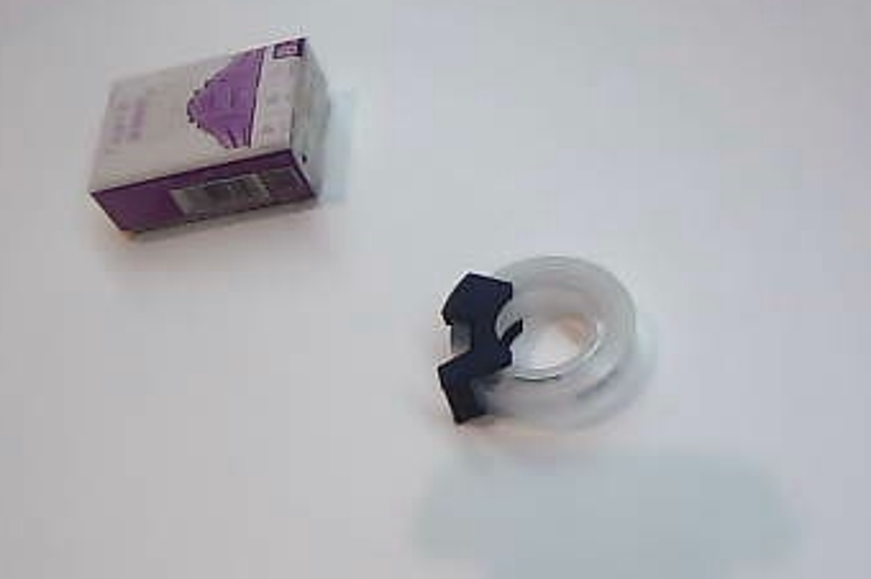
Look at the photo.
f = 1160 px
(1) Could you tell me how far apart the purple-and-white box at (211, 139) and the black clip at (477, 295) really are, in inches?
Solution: Around 4.6in, point to point.
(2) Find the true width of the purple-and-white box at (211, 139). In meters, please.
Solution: Approximately 0.056m.
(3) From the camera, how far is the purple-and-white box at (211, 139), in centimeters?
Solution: About 38.2cm.
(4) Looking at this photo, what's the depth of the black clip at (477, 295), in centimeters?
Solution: It's roughly 32.0cm from the lens.
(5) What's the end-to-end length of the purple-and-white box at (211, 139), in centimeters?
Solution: Approximately 8.1cm.
